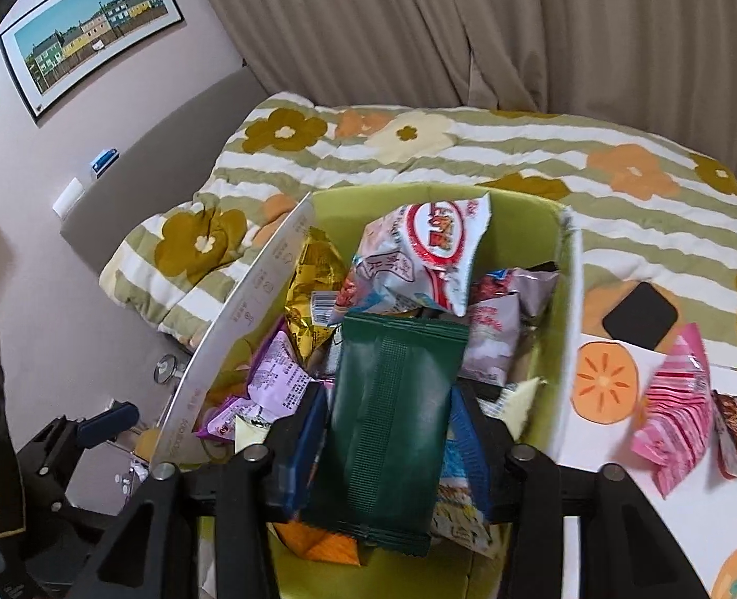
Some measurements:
The distance from the camera to the point at (513, 352) is 7.8 inches.
Between the point at (633, 312) and the point at (570, 69), the one lying at greater depth is the point at (570, 69).
In camera coordinates, the point at (321, 89) has a depth of 47.9 inches.
